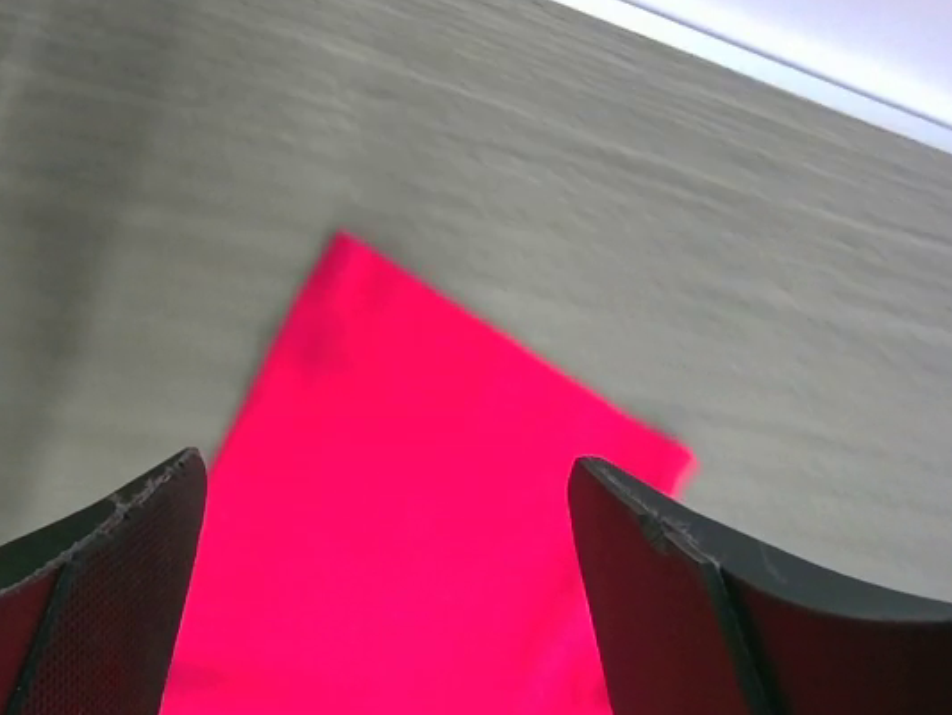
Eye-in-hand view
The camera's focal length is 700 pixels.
### What is the fingertip distance to the red cloth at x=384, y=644?
That's about 13.8 centimeters.

